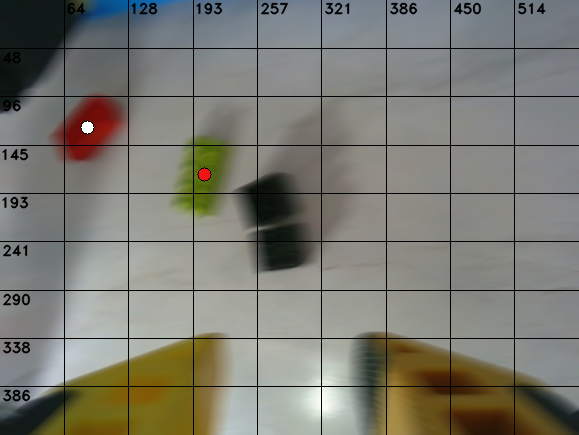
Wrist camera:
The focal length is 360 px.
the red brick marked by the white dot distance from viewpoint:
13.3 in.
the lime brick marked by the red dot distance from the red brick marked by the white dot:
5.5 in.
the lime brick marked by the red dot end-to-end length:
2.5 in.
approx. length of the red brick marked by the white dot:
2.8 in.
